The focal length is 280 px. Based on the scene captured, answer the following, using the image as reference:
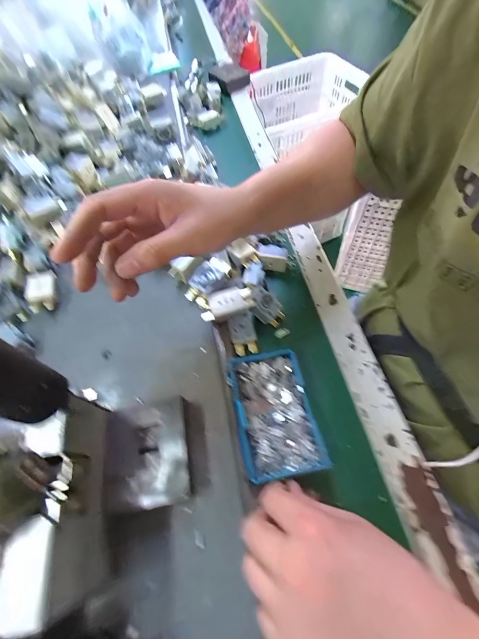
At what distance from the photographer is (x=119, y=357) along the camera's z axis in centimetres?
31.1

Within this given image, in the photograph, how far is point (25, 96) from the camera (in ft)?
1.436

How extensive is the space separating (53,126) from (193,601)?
596 millimetres

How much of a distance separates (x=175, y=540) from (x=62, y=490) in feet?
0.328

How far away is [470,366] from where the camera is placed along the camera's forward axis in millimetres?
228

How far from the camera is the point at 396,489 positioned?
9.89 inches

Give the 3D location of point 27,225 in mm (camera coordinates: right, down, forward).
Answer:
(-280, -124, 371)

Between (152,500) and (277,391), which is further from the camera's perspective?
(277,391)

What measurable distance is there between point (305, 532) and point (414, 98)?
330mm

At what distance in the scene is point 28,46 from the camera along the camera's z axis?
0.632 m

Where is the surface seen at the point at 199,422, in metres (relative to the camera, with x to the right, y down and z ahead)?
(-0.038, 0.097, 0.264)

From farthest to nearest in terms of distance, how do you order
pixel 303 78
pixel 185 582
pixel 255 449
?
pixel 303 78 > pixel 255 449 > pixel 185 582

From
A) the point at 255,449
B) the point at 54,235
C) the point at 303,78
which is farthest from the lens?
the point at 303,78

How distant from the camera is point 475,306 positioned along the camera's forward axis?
8.61 inches

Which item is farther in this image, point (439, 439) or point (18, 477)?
point (439, 439)

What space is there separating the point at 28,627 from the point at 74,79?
2.352 ft

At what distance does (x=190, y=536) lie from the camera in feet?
0.728

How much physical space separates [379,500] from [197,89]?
0.824 meters

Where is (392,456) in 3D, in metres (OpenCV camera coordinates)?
(0.144, 0.129, 0.265)

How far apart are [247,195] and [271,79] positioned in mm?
1045

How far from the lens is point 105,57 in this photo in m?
0.593

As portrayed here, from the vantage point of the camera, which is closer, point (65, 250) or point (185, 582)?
point (65, 250)

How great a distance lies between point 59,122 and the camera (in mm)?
424
